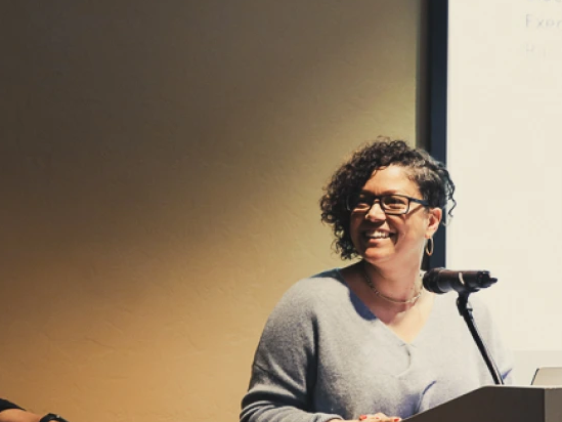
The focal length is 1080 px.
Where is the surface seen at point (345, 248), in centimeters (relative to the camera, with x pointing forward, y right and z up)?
(258, 15, -9)

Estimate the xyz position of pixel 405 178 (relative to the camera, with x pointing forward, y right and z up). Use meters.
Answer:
(2.41, 0.28, 0.07)

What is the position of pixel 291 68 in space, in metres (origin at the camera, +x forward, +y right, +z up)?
(3.07, 0.03, 0.40)

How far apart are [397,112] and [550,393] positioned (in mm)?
1693

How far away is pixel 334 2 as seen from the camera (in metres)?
3.12

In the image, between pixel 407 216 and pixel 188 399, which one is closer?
pixel 407 216

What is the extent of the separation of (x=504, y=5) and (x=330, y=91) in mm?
570

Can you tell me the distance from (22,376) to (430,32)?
58.8 inches

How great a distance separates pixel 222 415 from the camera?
2.91 metres

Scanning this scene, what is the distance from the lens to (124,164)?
291cm

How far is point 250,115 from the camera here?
3029mm

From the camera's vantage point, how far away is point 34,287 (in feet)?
9.18

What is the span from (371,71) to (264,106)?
13.2 inches

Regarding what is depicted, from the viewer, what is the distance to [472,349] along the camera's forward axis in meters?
2.31

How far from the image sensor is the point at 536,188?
313 centimetres

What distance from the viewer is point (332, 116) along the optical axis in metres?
3.10

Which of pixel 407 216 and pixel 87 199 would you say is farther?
pixel 87 199

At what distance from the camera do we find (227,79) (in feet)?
9.89

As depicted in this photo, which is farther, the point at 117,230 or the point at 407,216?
the point at 117,230

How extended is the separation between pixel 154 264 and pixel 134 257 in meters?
0.06

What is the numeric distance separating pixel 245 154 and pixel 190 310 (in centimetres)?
46
